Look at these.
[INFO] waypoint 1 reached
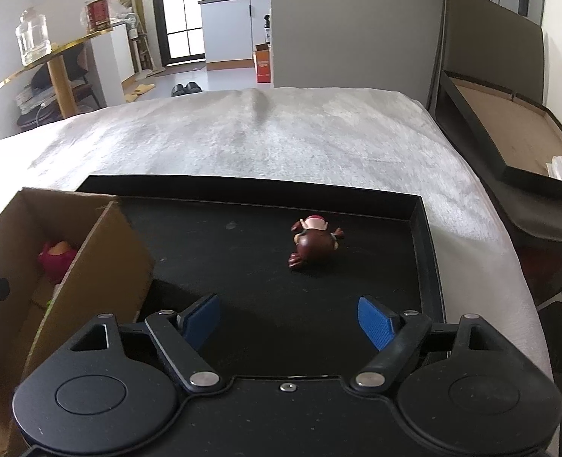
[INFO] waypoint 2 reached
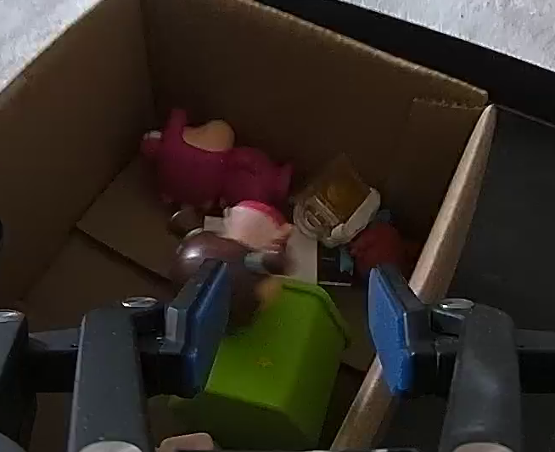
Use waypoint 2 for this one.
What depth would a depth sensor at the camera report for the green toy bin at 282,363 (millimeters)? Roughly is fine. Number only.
194
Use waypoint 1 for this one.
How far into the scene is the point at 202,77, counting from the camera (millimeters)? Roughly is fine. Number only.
2243
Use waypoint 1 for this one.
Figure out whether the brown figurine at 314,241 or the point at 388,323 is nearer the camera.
point at 388,323
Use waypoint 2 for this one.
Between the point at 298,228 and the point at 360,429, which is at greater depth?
point at 298,228
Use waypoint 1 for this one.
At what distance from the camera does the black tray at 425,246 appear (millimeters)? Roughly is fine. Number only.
225
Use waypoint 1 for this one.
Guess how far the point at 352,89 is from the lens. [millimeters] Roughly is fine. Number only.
553
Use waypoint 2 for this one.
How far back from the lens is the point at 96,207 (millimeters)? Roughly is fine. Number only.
279
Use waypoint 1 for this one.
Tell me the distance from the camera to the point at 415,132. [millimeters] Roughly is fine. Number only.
414
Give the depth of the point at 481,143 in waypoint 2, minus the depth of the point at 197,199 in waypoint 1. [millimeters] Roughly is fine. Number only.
-112
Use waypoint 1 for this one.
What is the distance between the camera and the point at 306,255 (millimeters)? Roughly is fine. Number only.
233
